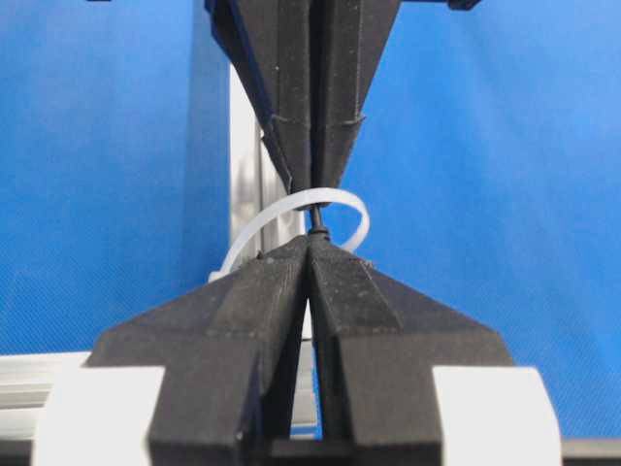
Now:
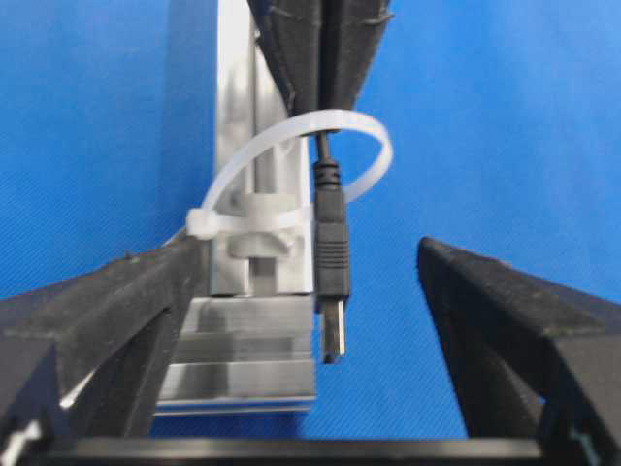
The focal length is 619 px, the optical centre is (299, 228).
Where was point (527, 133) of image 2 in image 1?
[490, 207]
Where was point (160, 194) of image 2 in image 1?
[183, 265]
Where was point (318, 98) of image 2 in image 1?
[310, 180]
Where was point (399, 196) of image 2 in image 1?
[383, 261]
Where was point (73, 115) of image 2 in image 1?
[109, 203]
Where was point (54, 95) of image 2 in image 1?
[93, 187]
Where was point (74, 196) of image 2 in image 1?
[110, 269]
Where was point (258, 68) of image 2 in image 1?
[263, 160]
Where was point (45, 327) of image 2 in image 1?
on the gripper
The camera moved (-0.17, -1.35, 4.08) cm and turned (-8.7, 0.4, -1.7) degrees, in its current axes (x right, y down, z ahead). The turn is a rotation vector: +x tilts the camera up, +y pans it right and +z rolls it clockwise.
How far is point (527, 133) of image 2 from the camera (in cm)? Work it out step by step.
Match in image 1: (490, 207)
Lens distortion: small
Corrected for the turn = (490, 207) rotated by (8.7, -0.4, 1.7) degrees = (490, 118)
Disparity in x = 490 - 527 = -37 px
Pixels from centre = 490 - 299 = 191 px
Depth = (focal length · move right - pixels from centre · move ahead) / disparity = (619 · (-0.17) - 191 · 4.08) / (-37) = (-105.23 - 779.28) / (-37) = -884.51 / (-37) = 23.9 cm
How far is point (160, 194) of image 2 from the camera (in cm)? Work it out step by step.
Match in image 1: (183, 265)
Lens distortion: small
Corrected for the turn = (183, 265) rotated by (8.7, -0.4, 1.7) degrees = (179, 167)
Disparity in y = 167 - 194 = -27 px
Pixels from centre = 167 - 228 = -61 px
Depth = (focal length · move down - pixels from centre · move ahead) / disparity = (619 · (-1.35) - (-61) · 4.08) / (-27) = (-835.65 - (-248.88)) / (-27) = -586.77 / (-27) = 21.7 cm
